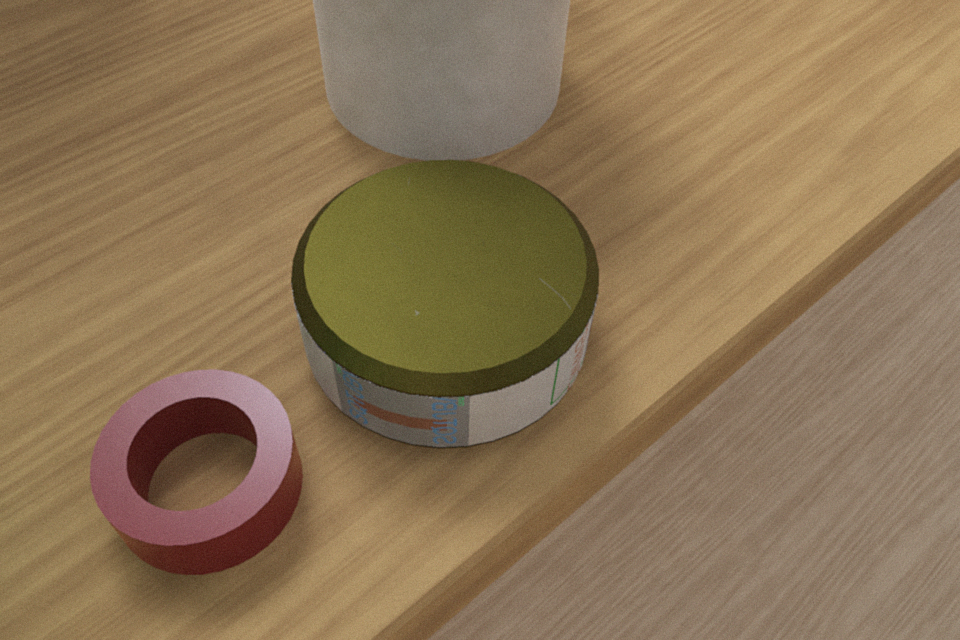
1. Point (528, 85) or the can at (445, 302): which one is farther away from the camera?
Point (528, 85) is further.
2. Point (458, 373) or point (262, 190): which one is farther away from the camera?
Point (262, 190) is further.
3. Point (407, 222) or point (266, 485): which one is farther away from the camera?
Point (407, 222) is further.
